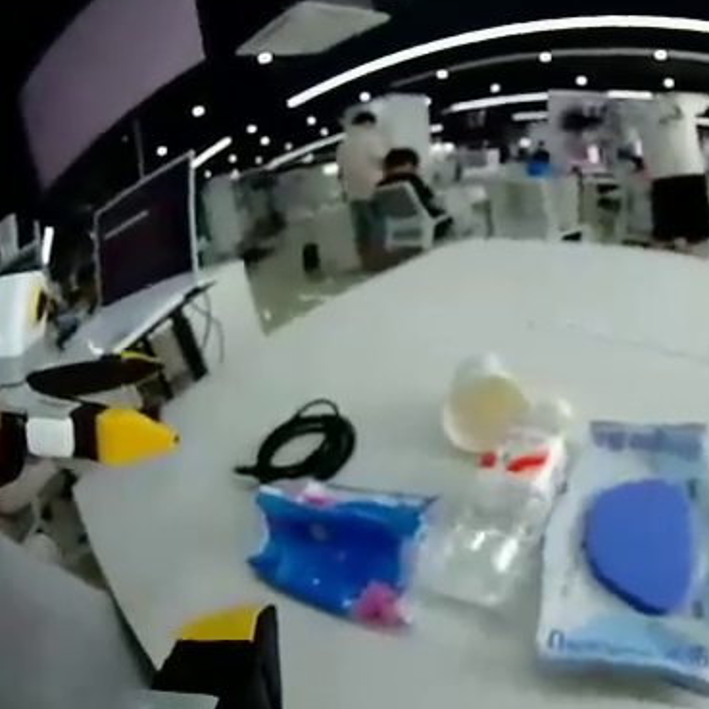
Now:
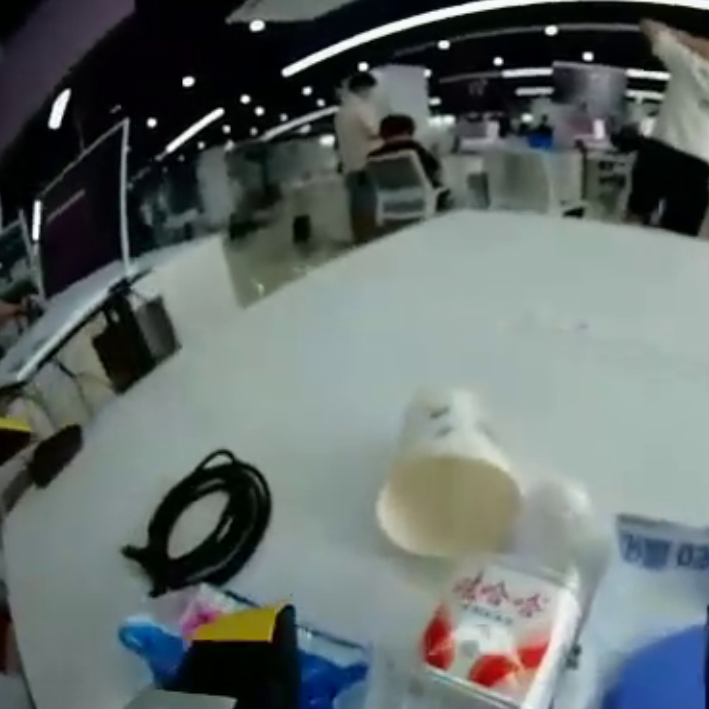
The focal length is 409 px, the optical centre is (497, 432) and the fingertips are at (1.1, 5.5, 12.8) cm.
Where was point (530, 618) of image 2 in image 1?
[539, 447]
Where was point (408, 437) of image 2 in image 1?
[459, 376]
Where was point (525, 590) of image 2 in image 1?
[535, 436]
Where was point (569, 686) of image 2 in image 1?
[563, 504]
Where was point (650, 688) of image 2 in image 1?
[614, 508]
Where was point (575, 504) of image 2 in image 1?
[562, 410]
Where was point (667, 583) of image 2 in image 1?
[624, 456]
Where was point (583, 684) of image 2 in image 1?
[571, 507]
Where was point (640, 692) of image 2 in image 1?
[608, 509]
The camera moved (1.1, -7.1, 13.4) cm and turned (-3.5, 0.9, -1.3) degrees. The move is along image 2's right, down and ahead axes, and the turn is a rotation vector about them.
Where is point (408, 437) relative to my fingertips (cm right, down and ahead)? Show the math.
Match in image 1: (459, 376)
Lens distortion: small
Corrected for the turn = (459, 376) rotated by (3.5, -0.9, 1.3) degrees = (454, 349)
Disparity in y = 349 - 437 = -88 px
Pixels from centre = 349 - 432 = -83 px
Depth = (focal length * move down - pixels from centre * move ahead) / disparity = (409 * (-7.1) - (-83) * 13.4) / (-88) = (-2903.9 - (-1112.2)) / (-88) = -1791.7 / (-88) = 20.4 cm
Right of the camera = (x - centre x) * depth / focal length = (408 - 497) * 20.4 / 409 = -4.4 cm
Down from the camera = (y - centre y) * depth / focal length = (437 - 432) * 20.4 / 409 = 0.2 cm
Offset = (right, down, depth) - fingertips = (-4.4, 0.2, 20.4) - (1.1, 5.5, 12.8) = (-5.5, -5.3, 7.6) cm
Between the fingers? no
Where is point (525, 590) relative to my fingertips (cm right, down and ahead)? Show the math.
Match in image 1: (535, 436)
Lens distortion: small
Corrected for the turn = (535, 436) rotated by (3.5, -0.9, 1.3) degrees = (529, 412)
Disparity in y = 412 - 590 = -178 px
Pixels from centre = 412 - 432 = -20 px
Depth = (focal length * move down - pixels from centre * move ahead) / disparity = (409 * (-7.1) - (-20) * 13.4) / (-178) = (-2903.9 - (-268)) / (-178) = -2635.9 / (-178) = 14.8 cm
Right of the camera ~ 1.1 cm
Down from the camera ~ 6.1 cm
Offset = (right, down, depth) - fingertips = (1.1, 6.1, 14.8) - (1.1, 5.5, 12.8) = (0.0, 0.6, 2.0) cm
Between the fingers? no
